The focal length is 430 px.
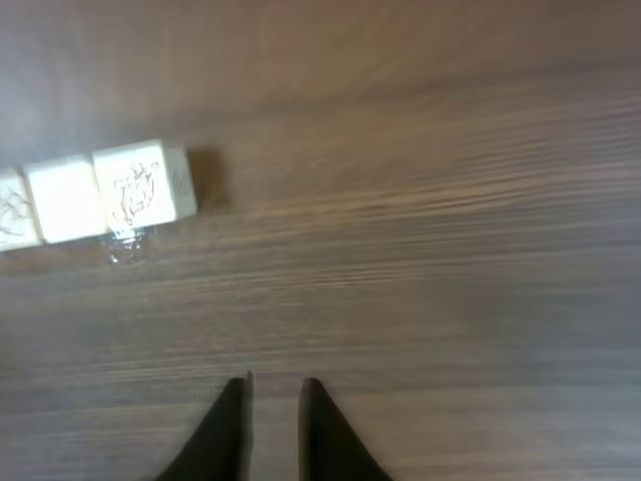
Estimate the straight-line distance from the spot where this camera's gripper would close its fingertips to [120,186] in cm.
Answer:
11.2

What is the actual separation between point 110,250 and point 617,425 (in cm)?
24.7

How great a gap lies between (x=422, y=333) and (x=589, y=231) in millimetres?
82

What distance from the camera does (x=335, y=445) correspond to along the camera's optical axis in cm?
6.4

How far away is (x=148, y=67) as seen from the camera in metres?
0.18

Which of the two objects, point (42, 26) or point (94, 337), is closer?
point (42, 26)

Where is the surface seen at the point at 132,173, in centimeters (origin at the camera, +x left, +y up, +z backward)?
(7.3, 2.6, -16.2)

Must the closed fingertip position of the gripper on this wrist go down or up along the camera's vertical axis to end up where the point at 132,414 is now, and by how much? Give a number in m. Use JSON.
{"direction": "down", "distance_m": 0.055}

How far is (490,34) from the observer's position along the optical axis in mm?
181

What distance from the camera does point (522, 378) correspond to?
206 mm

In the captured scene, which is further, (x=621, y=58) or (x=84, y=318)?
(x=84, y=318)

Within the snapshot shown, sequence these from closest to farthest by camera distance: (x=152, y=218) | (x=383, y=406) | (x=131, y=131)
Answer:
(x=152, y=218) < (x=131, y=131) < (x=383, y=406)

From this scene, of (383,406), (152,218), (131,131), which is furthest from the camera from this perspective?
(383,406)

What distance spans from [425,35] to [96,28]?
0.464ft

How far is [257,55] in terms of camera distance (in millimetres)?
182

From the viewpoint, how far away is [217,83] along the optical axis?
18.4 cm

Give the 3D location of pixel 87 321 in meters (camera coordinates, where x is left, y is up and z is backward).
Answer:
(0.116, -0.040, -0.205)

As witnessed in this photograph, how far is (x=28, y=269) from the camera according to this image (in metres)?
0.20

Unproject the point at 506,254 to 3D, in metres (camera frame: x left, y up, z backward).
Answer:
(-0.080, -0.006, -0.196)

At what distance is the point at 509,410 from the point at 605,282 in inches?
2.78

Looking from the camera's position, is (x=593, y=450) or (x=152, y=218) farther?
(x=593, y=450)

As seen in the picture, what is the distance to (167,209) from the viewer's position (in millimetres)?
165

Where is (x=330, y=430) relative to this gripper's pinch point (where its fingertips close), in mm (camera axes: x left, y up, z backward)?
(-12, 5, 26)

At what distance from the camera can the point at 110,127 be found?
188mm

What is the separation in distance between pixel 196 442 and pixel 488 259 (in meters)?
0.16

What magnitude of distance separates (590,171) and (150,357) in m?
0.21

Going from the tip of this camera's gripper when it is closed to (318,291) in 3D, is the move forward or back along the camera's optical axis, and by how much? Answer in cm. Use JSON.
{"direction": "forward", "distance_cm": 10.6}
